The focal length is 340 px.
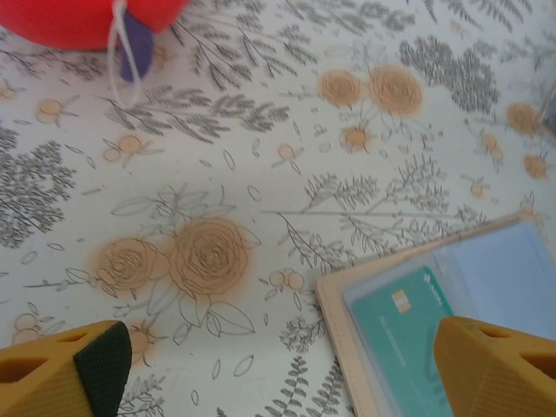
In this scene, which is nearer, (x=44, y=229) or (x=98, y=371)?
(x=98, y=371)

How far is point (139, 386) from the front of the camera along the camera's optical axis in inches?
6.23

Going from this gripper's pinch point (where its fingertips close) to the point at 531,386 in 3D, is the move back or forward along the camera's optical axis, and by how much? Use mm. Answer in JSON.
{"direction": "back", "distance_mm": 34}

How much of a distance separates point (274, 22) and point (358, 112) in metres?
0.087

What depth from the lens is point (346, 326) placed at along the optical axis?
0.179 meters

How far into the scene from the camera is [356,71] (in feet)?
0.787

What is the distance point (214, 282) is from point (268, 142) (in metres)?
0.090

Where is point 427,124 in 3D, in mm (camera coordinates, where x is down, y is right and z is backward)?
(-59, 108, -238)

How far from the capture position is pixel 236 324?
17.5 centimetres

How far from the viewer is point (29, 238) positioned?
168 mm

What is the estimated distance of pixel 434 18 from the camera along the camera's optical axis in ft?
0.892

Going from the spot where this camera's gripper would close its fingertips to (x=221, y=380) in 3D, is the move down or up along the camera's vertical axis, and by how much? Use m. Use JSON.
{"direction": "down", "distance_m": 0.049}

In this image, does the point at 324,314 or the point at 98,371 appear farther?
the point at 324,314

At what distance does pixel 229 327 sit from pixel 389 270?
9.4 centimetres

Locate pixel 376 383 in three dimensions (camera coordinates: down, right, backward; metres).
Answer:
(0.090, 0.053, -0.175)

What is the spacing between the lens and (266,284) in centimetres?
18.4

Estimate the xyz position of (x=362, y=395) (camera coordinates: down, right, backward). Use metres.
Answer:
(0.095, 0.045, -0.172)

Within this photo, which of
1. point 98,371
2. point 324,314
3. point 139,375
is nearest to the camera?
point 98,371

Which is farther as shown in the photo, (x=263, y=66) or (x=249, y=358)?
(x=263, y=66)

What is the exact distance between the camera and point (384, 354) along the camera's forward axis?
0.180 metres

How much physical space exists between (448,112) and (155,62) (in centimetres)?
20.4

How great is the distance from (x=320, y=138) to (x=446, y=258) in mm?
107

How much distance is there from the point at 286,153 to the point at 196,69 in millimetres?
78

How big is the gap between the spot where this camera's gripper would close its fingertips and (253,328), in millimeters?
87

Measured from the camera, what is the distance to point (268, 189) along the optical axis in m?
0.200

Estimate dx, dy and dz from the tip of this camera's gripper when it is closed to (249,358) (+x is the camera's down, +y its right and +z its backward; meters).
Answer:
(0.040, -0.014, -0.078)

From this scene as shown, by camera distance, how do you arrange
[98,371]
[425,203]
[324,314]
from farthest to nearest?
[425,203] > [324,314] > [98,371]
